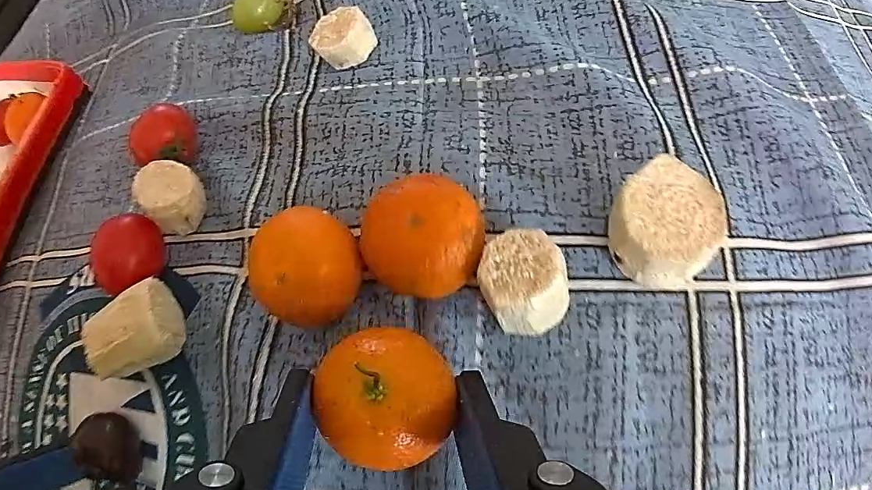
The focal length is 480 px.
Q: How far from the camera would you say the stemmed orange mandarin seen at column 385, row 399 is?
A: 10.2 cm
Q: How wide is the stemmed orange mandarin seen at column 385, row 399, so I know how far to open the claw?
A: 3.3 cm
